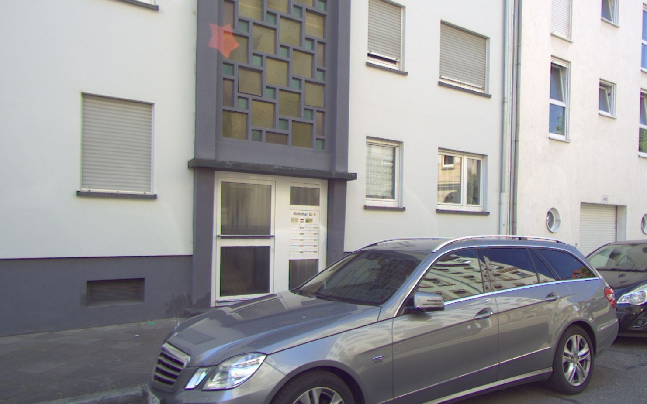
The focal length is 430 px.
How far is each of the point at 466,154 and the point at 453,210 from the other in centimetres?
149

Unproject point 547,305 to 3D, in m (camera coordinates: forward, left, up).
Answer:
(3.90, -2.09, -0.93)

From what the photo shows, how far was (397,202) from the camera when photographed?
9256 millimetres

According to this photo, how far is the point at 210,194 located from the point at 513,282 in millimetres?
4967

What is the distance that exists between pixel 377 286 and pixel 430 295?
846mm

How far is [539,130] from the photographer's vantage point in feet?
38.8

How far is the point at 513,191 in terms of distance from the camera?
36.3 feet

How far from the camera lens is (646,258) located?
811 cm

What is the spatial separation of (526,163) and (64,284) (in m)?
10.7

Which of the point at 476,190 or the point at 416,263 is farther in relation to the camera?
the point at 476,190

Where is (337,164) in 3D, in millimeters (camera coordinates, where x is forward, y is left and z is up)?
(8164, -272, 684)

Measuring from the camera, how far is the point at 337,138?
8.19 metres

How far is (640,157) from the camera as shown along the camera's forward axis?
14598 millimetres

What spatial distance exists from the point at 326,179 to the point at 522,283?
496 cm

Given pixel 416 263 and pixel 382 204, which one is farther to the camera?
pixel 382 204

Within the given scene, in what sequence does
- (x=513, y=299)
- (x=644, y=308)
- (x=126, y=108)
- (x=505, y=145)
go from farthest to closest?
(x=505, y=145), (x=126, y=108), (x=644, y=308), (x=513, y=299)

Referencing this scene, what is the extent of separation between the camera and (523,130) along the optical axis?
11485 mm

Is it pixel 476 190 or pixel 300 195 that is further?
pixel 476 190

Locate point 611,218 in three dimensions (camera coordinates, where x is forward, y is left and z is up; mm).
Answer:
(14236, -9740, -529)

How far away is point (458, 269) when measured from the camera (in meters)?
3.86

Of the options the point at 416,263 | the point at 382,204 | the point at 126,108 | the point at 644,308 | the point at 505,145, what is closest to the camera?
the point at 416,263

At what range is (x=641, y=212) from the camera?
14.8 m

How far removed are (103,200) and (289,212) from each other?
3011mm
